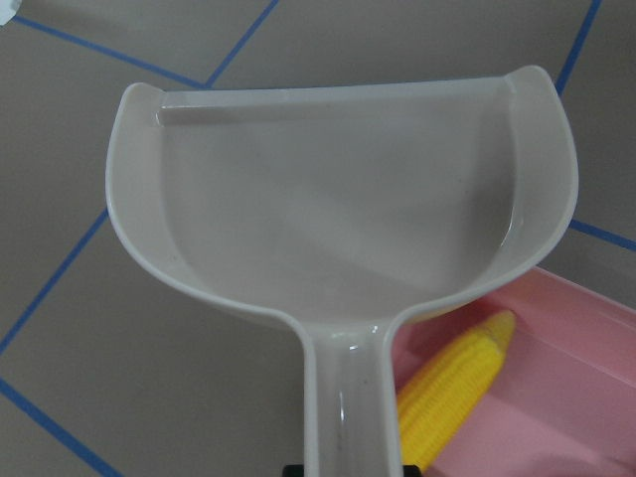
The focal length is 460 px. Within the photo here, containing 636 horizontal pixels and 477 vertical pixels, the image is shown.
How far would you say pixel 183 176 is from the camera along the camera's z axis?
9.37 inches

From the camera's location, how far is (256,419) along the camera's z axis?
1.297 feet

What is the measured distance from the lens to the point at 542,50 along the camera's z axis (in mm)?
528

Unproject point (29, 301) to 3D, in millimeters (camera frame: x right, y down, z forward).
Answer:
(-305, 64, 487)

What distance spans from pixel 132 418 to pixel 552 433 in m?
0.346

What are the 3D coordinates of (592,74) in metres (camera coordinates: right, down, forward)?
(0.299, -0.183, 0.502)

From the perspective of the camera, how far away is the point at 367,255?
0.731ft

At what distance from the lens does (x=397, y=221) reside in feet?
0.756

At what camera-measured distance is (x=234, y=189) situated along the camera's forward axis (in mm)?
240

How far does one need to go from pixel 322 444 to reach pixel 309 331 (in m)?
0.035

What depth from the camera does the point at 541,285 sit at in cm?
32.4

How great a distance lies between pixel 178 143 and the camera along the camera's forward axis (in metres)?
0.247

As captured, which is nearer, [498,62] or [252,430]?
[252,430]

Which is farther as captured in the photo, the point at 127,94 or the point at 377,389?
the point at 127,94

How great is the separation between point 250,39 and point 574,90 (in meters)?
0.398

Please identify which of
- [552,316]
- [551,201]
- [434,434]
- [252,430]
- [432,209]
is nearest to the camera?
[551,201]

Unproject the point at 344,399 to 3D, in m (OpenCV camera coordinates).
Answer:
(0.008, 0.049, 0.144)

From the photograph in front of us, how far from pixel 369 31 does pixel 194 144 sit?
0.428 m

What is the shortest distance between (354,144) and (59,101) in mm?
551

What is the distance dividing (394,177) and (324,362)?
0.123 meters

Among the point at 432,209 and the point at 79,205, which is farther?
the point at 79,205

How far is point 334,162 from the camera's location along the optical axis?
24.5 centimetres

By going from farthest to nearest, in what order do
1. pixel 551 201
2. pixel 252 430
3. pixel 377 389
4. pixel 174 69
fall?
pixel 174 69, pixel 252 430, pixel 551 201, pixel 377 389
